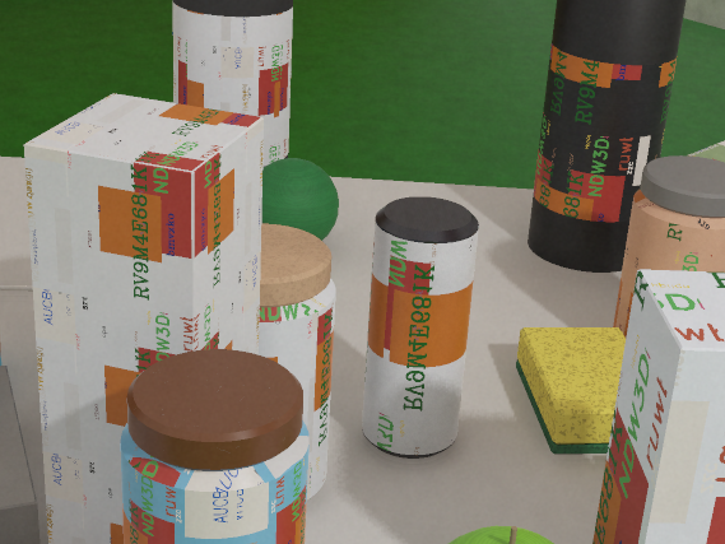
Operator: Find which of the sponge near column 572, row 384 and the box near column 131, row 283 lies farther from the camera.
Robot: The sponge
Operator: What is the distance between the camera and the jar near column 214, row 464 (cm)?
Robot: About 42.2 cm
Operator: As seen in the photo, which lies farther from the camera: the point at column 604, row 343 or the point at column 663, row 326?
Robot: The point at column 604, row 343
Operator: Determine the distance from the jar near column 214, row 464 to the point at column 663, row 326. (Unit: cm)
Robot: About 17.0 cm
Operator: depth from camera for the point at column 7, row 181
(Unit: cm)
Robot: About 99.7 cm
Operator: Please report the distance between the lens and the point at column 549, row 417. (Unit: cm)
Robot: About 69.0 cm
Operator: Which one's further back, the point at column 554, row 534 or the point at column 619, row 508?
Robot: The point at column 554, row 534
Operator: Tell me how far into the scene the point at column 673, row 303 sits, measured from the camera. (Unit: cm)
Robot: About 46.8 cm
